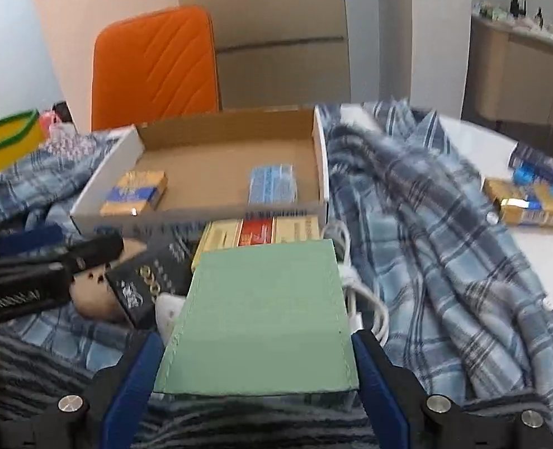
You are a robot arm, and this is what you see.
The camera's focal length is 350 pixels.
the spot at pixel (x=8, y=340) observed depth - 18.3 cm
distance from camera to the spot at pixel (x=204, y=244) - 25.7 cm
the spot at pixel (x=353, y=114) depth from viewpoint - 48.4 cm
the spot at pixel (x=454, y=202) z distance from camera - 26.1 cm
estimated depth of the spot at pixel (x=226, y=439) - 13.4 cm
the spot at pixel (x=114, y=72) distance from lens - 69.7 cm
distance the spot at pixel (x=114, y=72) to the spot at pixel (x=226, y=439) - 81.3 cm
